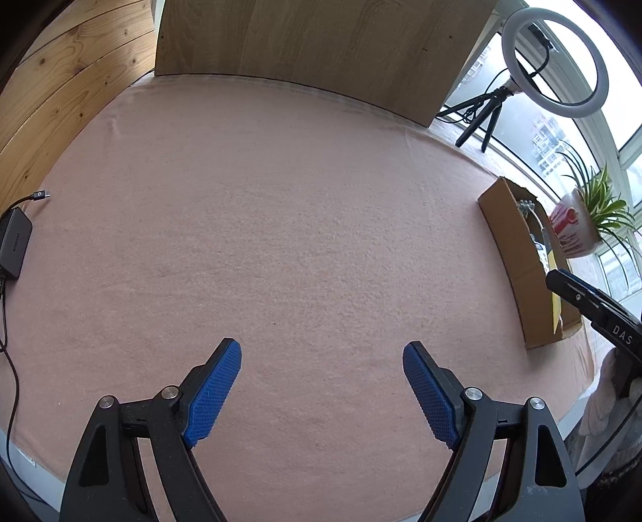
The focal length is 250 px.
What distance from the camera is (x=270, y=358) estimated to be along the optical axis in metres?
0.16

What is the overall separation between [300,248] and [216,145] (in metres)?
0.15

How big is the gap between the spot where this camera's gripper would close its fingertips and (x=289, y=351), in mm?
45

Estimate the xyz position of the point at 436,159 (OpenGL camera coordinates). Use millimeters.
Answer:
(187, 188, -343)

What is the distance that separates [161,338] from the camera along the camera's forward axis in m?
0.14

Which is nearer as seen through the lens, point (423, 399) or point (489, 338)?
point (423, 399)

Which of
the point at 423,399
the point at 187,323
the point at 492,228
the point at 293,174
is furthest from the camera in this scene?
the point at 492,228

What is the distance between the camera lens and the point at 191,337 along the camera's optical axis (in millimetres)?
147

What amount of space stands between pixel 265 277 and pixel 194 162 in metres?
0.14

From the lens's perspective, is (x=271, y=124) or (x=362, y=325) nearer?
(x=362, y=325)

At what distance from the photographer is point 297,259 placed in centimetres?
19.5

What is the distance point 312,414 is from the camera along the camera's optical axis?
5.92 inches

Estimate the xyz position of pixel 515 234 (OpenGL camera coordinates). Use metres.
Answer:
(0.271, 0.055, -0.265)

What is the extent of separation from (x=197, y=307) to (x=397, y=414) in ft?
0.56

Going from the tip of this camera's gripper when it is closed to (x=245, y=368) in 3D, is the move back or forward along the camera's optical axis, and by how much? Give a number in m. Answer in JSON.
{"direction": "forward", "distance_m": 0.020}

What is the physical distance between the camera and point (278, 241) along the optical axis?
0.20m

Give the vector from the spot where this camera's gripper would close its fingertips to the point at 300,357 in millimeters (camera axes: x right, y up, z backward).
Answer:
(-15, -24, -35)

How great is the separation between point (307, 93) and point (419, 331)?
0.38 metres

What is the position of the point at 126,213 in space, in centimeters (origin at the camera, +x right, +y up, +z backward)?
(-17.4, 5.4, -16.3)

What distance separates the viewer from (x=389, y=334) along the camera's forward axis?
0.19 metres

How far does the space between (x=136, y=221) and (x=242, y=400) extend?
168 mm

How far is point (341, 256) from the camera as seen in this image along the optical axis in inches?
8.24

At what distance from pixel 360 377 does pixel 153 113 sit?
0.39 meters

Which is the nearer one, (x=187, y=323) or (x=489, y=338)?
(x=187, y=323)

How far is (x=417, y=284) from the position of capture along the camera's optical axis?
22.2cm

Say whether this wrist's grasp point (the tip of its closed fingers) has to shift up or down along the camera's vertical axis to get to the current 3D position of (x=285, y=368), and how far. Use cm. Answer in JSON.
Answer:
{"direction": "down", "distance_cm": 3.0}

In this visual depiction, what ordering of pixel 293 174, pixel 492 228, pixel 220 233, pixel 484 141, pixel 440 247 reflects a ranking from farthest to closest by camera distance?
1. pixel 484 141
2. pixel 492 228
3. pixel 440 247
4. pixel 293 174
5. pixel 220 233
